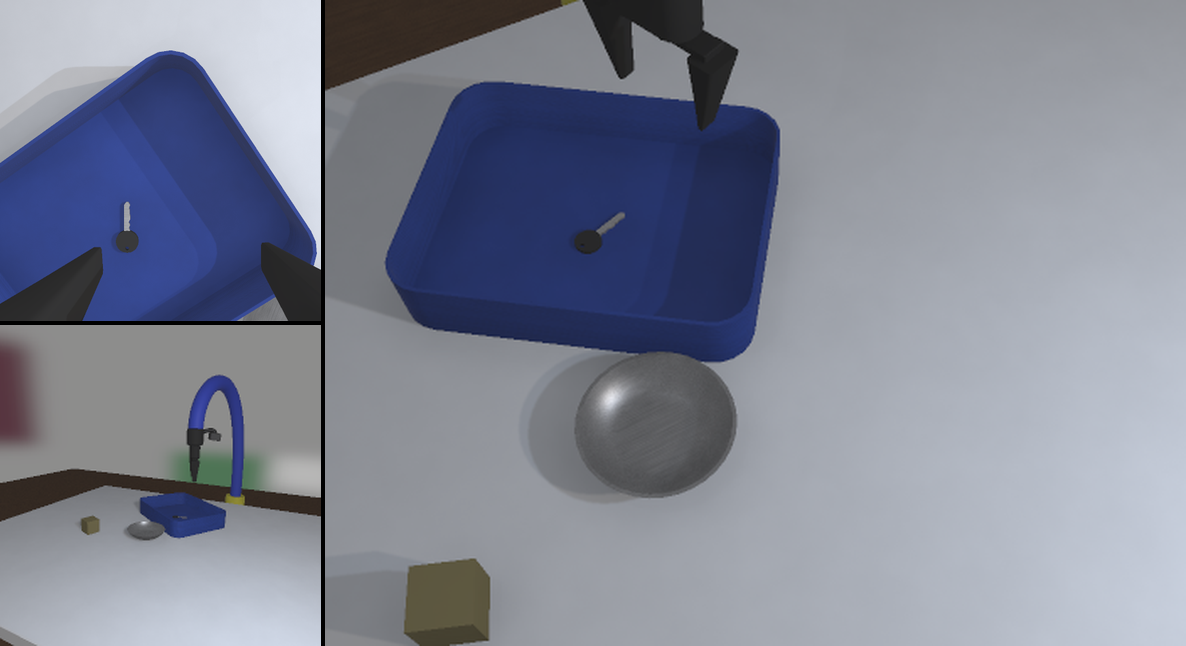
how far away is the key at (x=127, y=234) from the bin at (x=169, y=189)
[1] 12.3 cm [2] 6.2 cm
-> [2] 6.2 cm
what is distance of the bin at (x=169, y=189) to the camera
[1] 61.4 cm [2] 29.6 cm [3] 127.4 cm
-> [2] 29.6 cm
Please tell me the depth of the key at (x=127, y=234) as seen from the camera.
[1] 30.0 cm [2] 9.8 cm [3] 17.1 cm
-> [1] 30.0 cm
So how far away from us is pixel (x=115, y=53) in this picture?
[1] 28.8 cm [2] 14.4 cm [3] 3.6 cm [4] 7.2 cm
-> [1] 28.8 cm
How far does the camera sit from pixel (x=1, y=114)?
[1] 60.0 cm [2] 30.2 cm
-> [2] 30.2 cm
